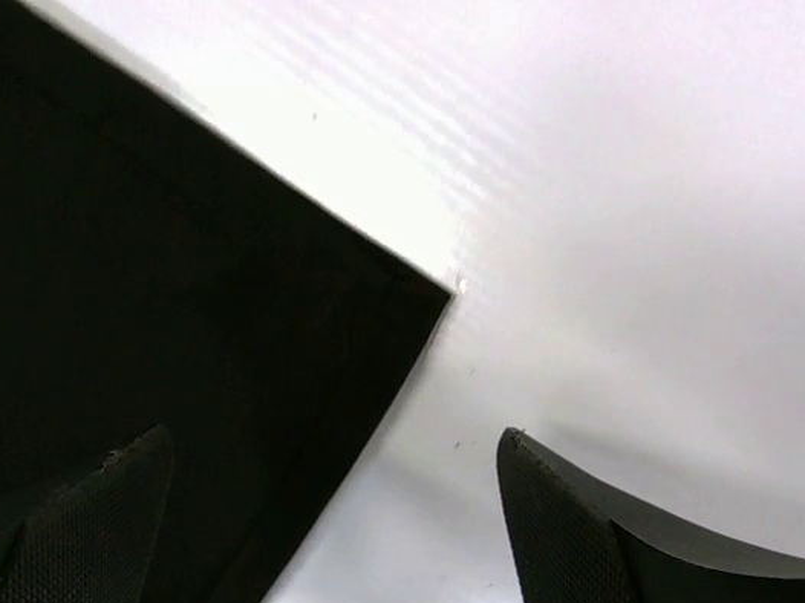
Tell me whether the jaws would still fall short of the clothing at (81, 276) once pushed 0.029 meters along their axis.

Yep.

Compared with the jaws, is the clothing at (81, 276) on the left or the right?

left

